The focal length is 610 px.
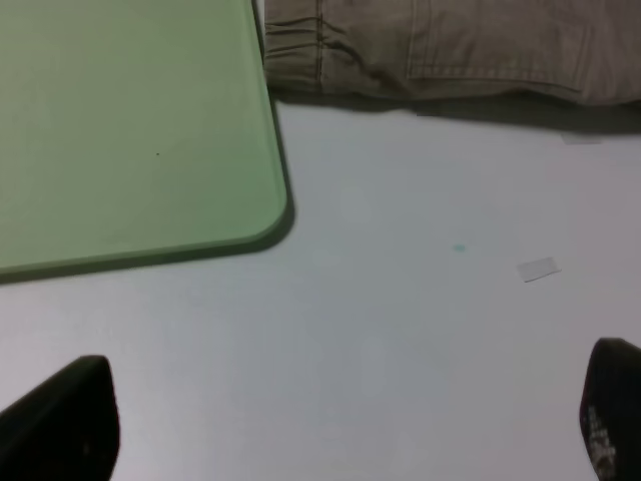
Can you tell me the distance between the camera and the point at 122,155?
1.360 ft

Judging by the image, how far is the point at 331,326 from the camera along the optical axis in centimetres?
36.4

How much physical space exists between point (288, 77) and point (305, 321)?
0.600 feet

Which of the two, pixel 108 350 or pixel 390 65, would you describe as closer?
pixel 108 350

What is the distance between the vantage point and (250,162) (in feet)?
1.374

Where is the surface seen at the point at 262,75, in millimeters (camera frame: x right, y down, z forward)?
(-43, -122, 460)

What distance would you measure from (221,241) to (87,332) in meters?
0.093

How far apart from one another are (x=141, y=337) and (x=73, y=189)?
114 mm

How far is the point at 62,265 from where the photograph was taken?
365 mm

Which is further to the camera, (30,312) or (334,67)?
(334,67)

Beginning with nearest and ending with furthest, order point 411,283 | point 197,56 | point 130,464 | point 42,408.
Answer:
point 42,408 → point 130,464 → point 411,283 → point 197,56

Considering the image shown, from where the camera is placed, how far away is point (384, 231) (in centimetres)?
40.2

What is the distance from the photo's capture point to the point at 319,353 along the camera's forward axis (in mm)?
355

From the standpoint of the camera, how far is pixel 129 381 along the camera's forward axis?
339 millimetres

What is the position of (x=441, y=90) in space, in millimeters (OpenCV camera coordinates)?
(87, -106, 441)

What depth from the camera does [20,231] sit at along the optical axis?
37.9 cm

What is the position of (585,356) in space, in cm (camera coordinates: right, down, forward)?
(15.7, 7.0, 36.5)

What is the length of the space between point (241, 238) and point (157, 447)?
0.422ft

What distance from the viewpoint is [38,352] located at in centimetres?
34.5

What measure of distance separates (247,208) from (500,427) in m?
0.201

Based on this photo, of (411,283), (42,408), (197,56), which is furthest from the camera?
(197,56)

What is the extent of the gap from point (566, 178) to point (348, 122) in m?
0.160

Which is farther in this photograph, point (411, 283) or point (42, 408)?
point (411, 283)
